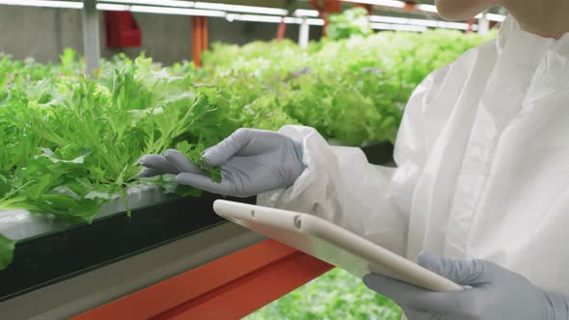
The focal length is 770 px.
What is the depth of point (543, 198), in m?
0.81
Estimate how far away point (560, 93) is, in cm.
82.5
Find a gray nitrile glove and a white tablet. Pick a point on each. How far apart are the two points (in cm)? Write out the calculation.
Gray nitrile glove: at (236, 164), depth ~ 86.7 cm
White tablet: at (331, 244), depth ~ 63.2 cm
Gap across the image ~ 11.2 cm
Depth gap = 86.7 - 63.2 = 23.5 cm
Distance = sqrt(gap across the image**2 + depth gap**2) = sqrt(11.2**2 + 23.5**2) = 26.0 cm
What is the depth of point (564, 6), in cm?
84.9
